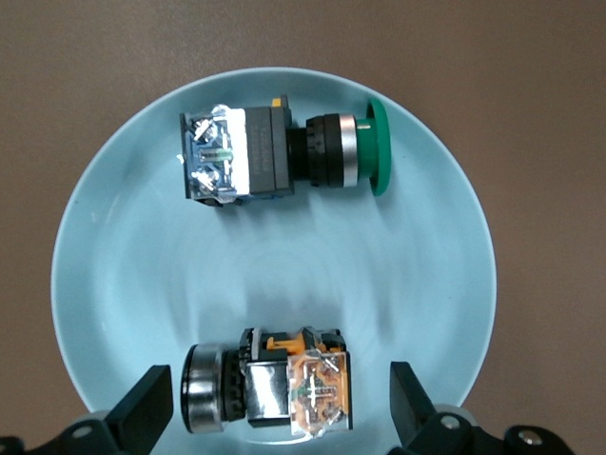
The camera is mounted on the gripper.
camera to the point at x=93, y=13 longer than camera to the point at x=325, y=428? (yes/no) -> Yes
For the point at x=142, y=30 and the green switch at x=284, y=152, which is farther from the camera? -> That would be the point at x=142, y=30.
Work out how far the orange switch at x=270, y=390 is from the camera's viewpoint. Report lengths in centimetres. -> The depth is 14.2 centimetres.
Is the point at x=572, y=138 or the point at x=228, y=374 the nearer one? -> Looks like the point at x=228, y=374.
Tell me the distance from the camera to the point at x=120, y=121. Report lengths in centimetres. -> 16.9 centimetres, roughly.
